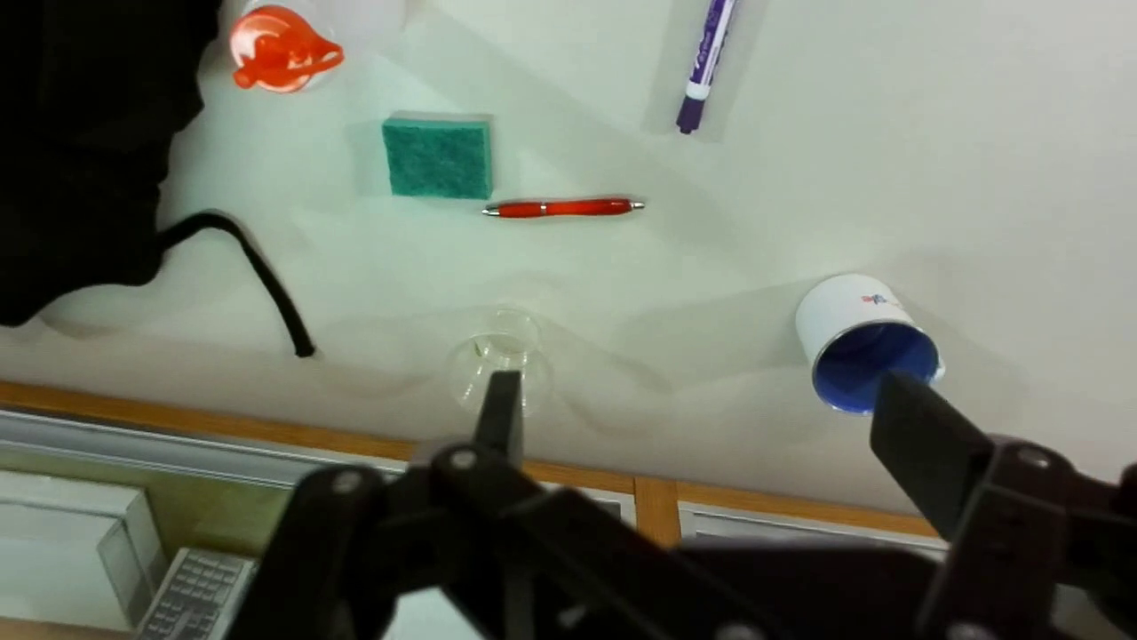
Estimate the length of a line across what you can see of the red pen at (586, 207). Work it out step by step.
Real span ≈ 13.7 cm
Endpoints: (481, 211), (644, 205)
Span in the image = √((644 - 481)² + (211 - 205)²) = 163 px
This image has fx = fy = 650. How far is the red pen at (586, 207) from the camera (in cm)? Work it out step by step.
Distance from the camera = focal length × real span / span in the image = 650 × 13.7 / 163 = 54.6 cm
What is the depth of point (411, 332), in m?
0.635
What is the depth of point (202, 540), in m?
0.614
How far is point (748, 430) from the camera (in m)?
0.683
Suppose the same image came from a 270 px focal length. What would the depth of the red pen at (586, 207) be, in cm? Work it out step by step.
Distance from the camera = focal length × real span / span in the image = 270 × 13.7 / 163 = 22.7 cm
